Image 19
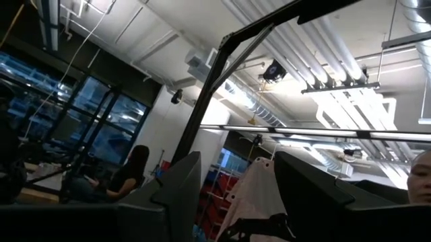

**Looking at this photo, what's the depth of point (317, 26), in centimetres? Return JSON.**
{"value_cm": 141.0}

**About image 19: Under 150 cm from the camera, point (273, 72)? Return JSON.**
{"value": false}

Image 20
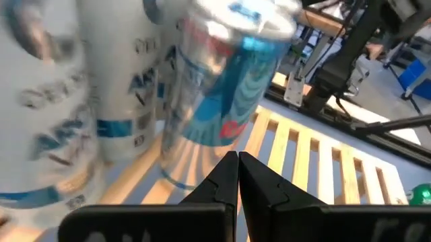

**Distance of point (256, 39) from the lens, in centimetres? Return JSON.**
{"value_cm": 9.3}

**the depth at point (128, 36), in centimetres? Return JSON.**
{"value_cm": 11.1}

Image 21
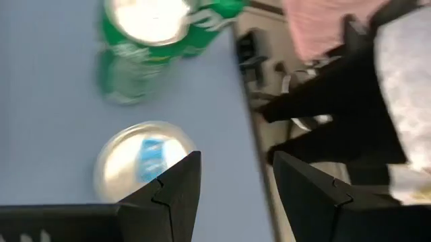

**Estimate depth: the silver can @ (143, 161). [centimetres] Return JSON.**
{"value_cm": 12.6}

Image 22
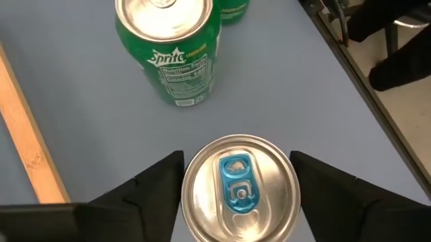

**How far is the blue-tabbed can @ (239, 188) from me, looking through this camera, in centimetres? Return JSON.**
{"value_cm": 9.1}

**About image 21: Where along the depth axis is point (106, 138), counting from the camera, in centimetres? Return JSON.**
{"value_cm": 23.6}

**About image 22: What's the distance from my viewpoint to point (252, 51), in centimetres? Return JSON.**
{"value_cm": 26.8}

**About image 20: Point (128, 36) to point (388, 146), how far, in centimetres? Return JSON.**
{"value_cm": 66.6}

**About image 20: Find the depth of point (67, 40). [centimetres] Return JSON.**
{"value_cm": 8.1}

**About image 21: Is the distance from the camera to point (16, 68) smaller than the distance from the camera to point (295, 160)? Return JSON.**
{"value": false}

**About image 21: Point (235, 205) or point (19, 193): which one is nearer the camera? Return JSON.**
{"value": "point (19, 193)"}

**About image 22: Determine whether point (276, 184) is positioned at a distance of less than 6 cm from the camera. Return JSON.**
{"value": false}

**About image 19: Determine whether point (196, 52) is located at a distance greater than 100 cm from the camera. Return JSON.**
{"value": true}

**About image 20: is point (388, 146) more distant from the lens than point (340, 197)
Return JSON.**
{"value": true}

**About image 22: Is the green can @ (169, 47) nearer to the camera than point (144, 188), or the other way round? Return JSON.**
{"value": "point (144, 188)"}

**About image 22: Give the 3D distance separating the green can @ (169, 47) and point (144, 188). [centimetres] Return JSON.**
{"value_cm": 8.7}

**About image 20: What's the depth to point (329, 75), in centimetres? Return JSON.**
{"value_cm": 53.0}

